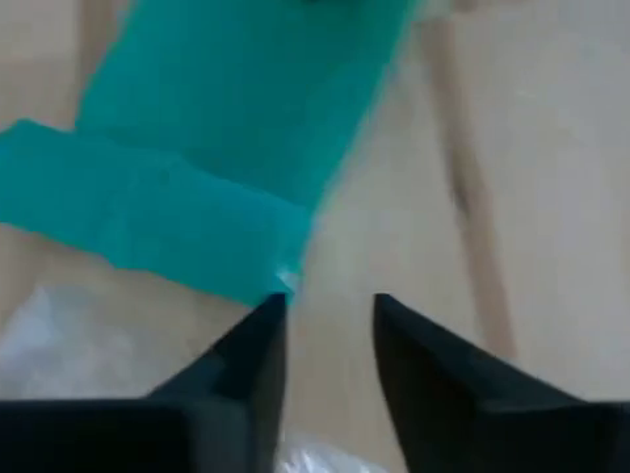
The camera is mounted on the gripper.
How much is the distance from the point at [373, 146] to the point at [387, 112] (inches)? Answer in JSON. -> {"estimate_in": 0.5}
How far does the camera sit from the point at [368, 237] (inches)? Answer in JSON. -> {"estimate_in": 5.6}
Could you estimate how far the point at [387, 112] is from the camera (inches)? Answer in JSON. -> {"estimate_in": 5.9}
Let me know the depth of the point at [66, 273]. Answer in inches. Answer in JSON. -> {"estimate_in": 5.9}
